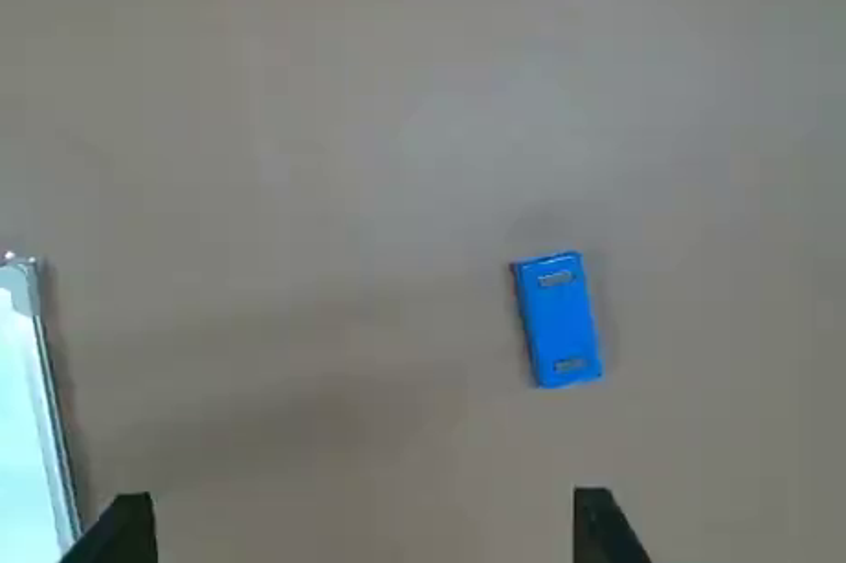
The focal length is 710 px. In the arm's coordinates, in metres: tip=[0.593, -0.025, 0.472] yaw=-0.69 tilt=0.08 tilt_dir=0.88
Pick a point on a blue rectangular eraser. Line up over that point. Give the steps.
Blue rectangular eraser: pixel (551, 283)
Spot straight below the gripper: (402, 290)
Gap right in the image ~ 0.123 m
Gap up in the image ~ 0.008 m
Image right, in the arm's axes = (cos(yaw), sin(yaw)) = (cos(-0.69), sin(-0.69)) = (0.771, -0.637)
Image up, in the arm's axes = (-sin(yaw), cos(yaw)) = (0.637, 0.771)
Move = gap right * image right + gap up * image up = 0.123 * (0.771, -0.637) + 0.008 * (0.637, 0.771) = (0.100, -0.072) m
Target = tip + move = (0.593, -0.025) + (0.100, -0.072) = (0.693, -0.097) m
Distance to move = sqrt(0.100**2 + (-0.072)**2) = 0.123 m
Lined up before the move (within 0.02 m)? 0.123 >= 0.02, so no
